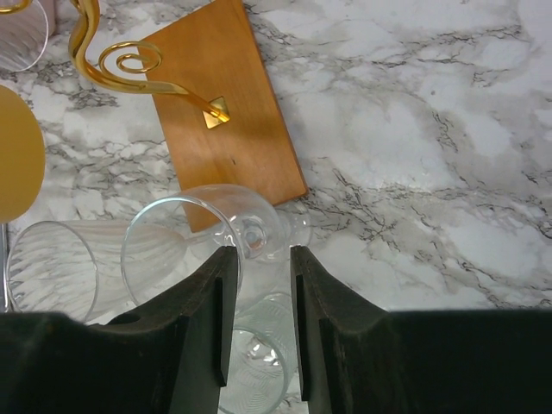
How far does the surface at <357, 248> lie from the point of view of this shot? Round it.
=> Approximately 33cm.
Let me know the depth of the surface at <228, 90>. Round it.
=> Approximately 33cm.
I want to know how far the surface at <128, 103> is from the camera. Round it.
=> Approximately 38cm.
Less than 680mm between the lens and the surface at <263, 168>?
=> Yes.
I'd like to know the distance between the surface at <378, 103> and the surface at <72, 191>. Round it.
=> Approximately 36cm.
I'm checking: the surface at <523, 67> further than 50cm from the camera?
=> No.
